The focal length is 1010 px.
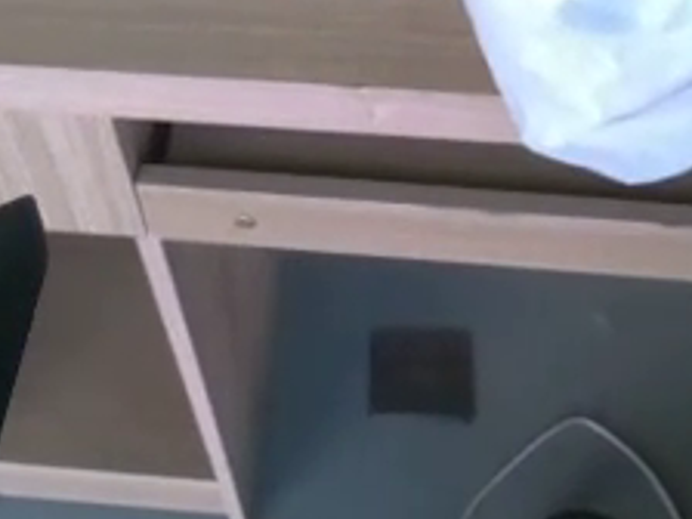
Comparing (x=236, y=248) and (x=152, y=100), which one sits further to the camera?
(x=236, y=248)

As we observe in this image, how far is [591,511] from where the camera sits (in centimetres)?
103.4

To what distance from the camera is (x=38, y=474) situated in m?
0.957

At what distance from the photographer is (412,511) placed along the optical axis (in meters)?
1.039

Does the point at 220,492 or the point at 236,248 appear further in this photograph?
the point at 220,492

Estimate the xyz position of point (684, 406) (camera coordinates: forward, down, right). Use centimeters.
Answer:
(110.4, 16.1, 36.3)

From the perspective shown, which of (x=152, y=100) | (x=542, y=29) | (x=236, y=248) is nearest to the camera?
(x=542, y=29)

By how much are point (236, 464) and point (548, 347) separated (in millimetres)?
407

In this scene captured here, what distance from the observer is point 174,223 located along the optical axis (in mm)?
547

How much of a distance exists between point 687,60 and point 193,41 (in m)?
0.203

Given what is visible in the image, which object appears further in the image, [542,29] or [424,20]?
[424,20]

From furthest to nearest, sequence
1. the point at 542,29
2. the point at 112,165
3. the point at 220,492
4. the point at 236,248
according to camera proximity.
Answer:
1. the point at 220,492
2. the point at 236,248
3. the point at 112,165
4. the point at 542,29

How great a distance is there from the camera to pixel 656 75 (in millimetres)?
361

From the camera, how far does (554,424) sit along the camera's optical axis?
1.092m

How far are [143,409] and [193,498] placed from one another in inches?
4.13

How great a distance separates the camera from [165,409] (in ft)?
3.183

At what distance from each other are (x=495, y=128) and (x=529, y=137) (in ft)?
0.218

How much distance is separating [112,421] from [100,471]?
49 mm

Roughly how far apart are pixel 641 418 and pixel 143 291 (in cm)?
54.2

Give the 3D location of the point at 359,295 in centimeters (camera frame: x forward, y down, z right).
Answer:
(118.3, 4.4, 1.4)

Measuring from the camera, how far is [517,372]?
1.127 meters

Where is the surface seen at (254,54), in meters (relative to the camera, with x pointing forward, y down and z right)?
(0.436, -0.086, -0.040)

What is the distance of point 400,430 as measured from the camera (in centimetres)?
108.8
